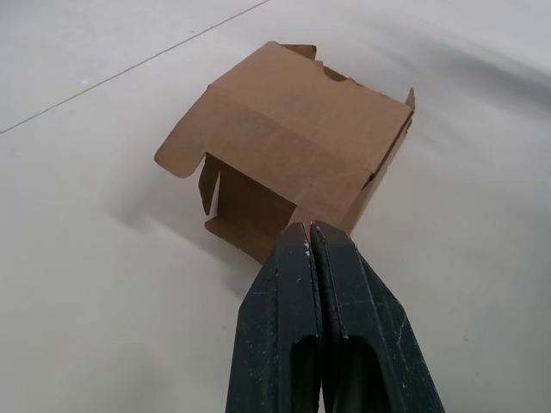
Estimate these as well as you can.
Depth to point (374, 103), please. Approximately 18.8 cm.
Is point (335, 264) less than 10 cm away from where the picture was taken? Yep.
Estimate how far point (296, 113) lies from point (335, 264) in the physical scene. Approximately 12.3 cm.
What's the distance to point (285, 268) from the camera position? Approximately 6.9 cm.
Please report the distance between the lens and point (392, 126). Approximately 17.9 cm.
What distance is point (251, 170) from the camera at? Approximately 15.2 cm.
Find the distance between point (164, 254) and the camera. Approximately 21.0 cm.
